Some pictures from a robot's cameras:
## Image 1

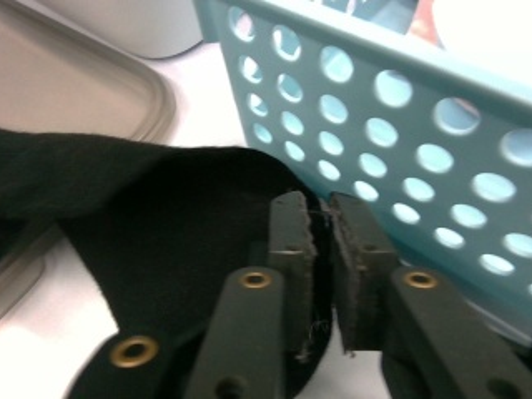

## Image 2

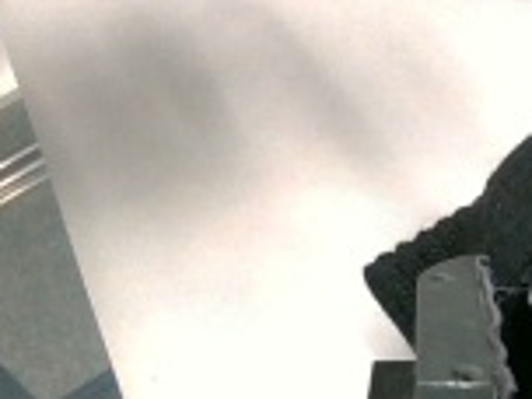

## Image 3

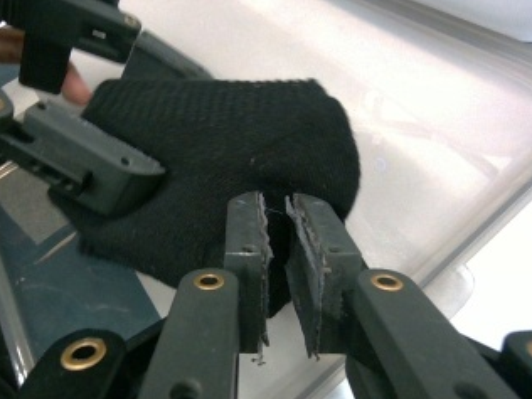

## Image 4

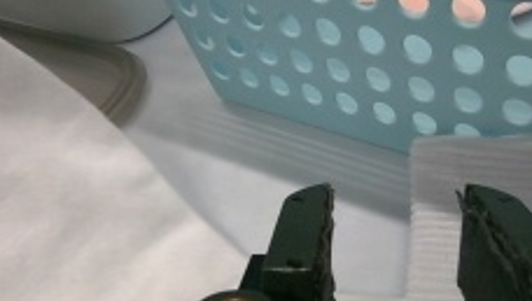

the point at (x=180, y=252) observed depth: 7.1 in.
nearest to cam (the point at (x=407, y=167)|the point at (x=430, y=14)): The point at (x=430, y=14).
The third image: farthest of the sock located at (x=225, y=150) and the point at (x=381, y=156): The point at (x=381, y=156).
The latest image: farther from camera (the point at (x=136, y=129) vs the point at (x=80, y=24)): The point at (x=80, y=24).
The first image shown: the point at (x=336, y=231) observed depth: 3.5 in.
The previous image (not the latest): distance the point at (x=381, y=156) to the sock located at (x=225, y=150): 2.8 in.
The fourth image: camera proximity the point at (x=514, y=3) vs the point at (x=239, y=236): The point at (x=514, y=3).
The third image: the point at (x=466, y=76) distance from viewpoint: 6.5 in.
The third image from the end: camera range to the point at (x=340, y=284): 5.8 in.
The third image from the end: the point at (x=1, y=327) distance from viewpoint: 6.9 in.
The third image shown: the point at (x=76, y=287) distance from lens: 5.6 in.
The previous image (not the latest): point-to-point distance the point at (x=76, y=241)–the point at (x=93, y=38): 3.4 in.
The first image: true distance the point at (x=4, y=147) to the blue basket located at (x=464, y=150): 6.6 in.
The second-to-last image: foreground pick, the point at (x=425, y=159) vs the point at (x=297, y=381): The point at (x=297, y=381).
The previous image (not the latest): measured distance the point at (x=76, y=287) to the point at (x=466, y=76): 7.4 in.
